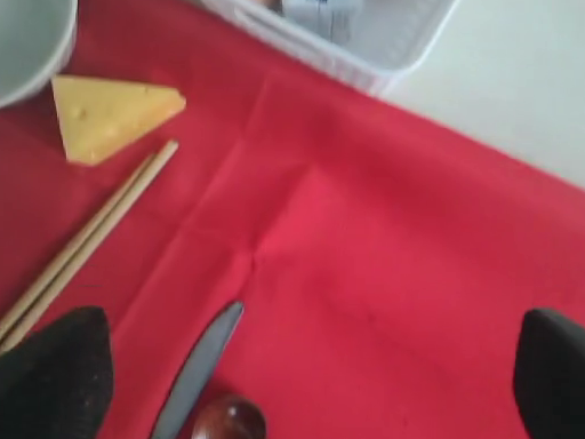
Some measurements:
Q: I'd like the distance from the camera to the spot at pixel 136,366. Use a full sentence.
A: Judging by eye, the spot at pixel 136,366 is 33.8 cm from the camera.
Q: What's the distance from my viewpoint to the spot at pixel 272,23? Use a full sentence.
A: The z-distance from the camera to the spot at pixel 272,23 is 28.5 cm.
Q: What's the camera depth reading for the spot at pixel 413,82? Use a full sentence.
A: Looking through the camera, the spot at pixel 413,82 is about 34.5 cm away.
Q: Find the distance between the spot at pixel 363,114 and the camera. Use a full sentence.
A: The depth of the spot at pixel 363,114 is 33.4 cm.
